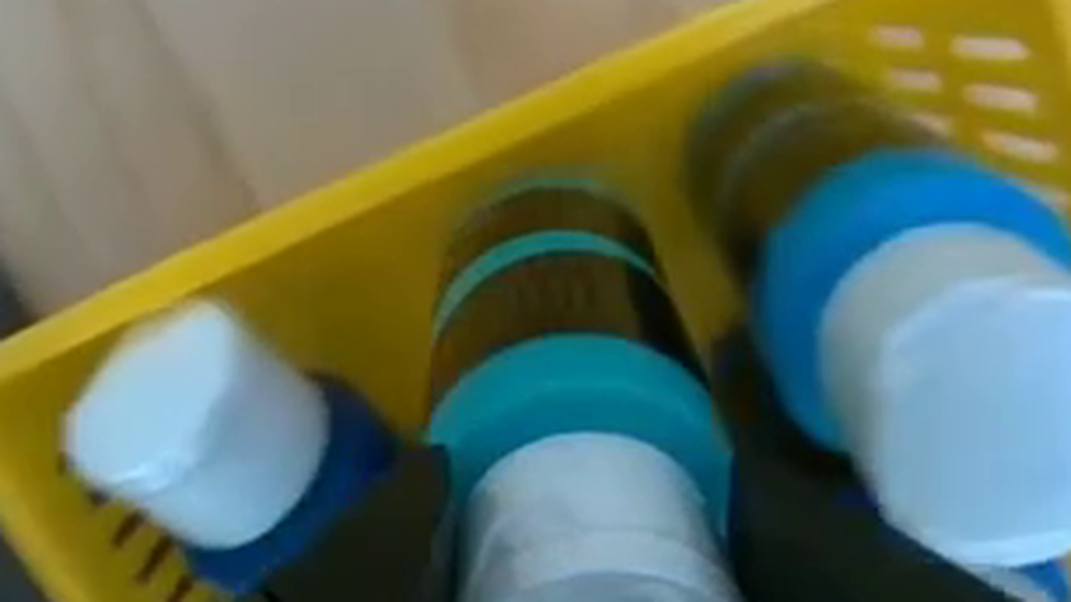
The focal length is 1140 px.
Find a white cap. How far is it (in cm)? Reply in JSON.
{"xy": [194, 418], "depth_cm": 13.9}
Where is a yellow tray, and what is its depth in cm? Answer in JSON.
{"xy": [950, 12], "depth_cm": 15.0}
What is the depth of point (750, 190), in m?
0.151
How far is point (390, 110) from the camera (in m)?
0.194
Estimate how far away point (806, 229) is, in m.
0.125
